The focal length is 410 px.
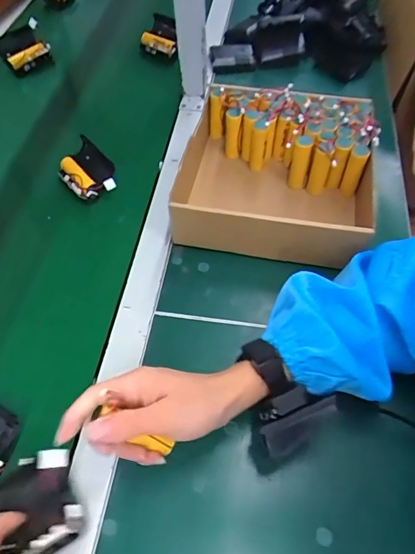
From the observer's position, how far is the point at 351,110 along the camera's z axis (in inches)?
20.87

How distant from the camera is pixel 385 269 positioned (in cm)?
36.9

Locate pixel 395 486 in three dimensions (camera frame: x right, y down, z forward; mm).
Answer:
(183, 204, 397)

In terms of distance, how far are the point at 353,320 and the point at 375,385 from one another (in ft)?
0.20

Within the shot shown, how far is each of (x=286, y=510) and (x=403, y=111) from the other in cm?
58.6

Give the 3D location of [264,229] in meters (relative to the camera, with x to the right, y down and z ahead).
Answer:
(0.063, -0.052, 0.451)

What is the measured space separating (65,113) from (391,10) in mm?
799

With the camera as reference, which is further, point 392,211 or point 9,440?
point 392,211

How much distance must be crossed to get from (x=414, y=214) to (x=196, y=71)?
1.782 ft

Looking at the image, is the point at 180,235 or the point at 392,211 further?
the point at 392,211

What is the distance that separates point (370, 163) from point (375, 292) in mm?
213

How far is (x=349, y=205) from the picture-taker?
0.55m

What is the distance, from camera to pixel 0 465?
36.5cm

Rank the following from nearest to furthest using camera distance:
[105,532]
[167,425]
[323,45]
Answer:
[167,425] → [105,532] → [323,45]

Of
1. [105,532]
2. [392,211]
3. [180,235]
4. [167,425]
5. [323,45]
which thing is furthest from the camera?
[323,45]

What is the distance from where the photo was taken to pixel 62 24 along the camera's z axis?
3.086ft

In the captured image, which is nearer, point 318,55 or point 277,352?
point 277,352

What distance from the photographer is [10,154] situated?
812 mm

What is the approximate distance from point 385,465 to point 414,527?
0.182 feet

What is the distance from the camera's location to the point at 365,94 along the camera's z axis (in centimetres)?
70.9

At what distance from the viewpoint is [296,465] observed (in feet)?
1.33

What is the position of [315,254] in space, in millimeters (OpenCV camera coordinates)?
(125, -26, 469)

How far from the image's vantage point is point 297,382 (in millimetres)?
355
